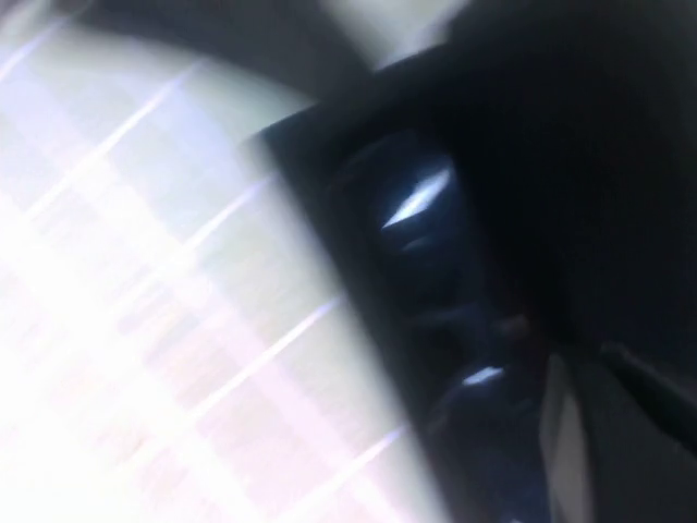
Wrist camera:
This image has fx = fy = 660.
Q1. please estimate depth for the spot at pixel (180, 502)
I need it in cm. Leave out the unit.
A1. 23.4

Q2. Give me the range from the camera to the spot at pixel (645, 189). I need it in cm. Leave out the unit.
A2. 21.8

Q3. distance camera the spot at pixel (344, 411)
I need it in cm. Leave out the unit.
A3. 22.7

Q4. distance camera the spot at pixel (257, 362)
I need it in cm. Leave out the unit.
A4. 23.1

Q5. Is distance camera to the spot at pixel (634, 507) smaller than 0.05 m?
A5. No

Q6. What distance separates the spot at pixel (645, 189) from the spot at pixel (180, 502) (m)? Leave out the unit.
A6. 0.190

